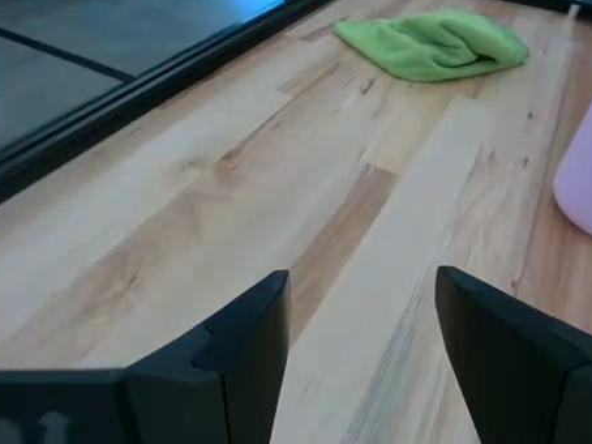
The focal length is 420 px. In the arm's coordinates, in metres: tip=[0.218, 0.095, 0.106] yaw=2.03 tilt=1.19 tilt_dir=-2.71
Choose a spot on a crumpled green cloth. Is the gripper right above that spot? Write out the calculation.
Crumpled green cloth: pixel (434, 42)
Where the gripper would land: below the picture
Gap right in the picture ≈ 0.106 m
Gap up in the picture ≈ 0.365 m
Picture right, in the arm's axes = (cos(yaw), sin(yaw)) = (cos(2.03), sin(2.03)) = (-0.443, 0.896)
Picture up, in the arm's axes = (-sin(yaw), cos(yaw)) = (-0.896, -0.443)
Move = gap right × picture right + gap up × picture up = 0.106 × (-0.443, 0.896) + 0.365 × (-0.896, -0.443) = (-0.374, -0.067) m
Goal = tip + move = (0.218, 0.095) + (-0.374, -0.067) = (-0.156, 0.028) m
Distance to move = √((-0.374)² + (-0.067)²) = 0.380 m
Lined up (within 0.02 m)? 0.380 ≥ 0.02, so no
